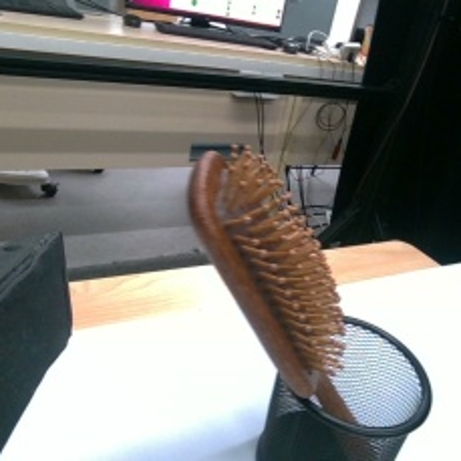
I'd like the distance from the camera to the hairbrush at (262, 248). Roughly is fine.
That's 19 cm.
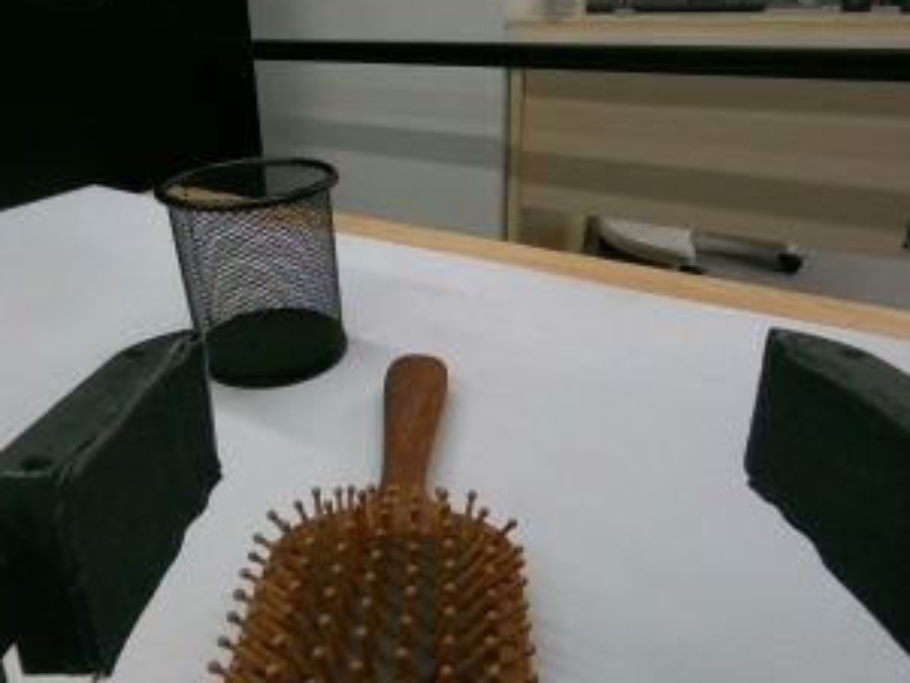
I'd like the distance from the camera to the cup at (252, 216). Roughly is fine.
That's 30 cm.
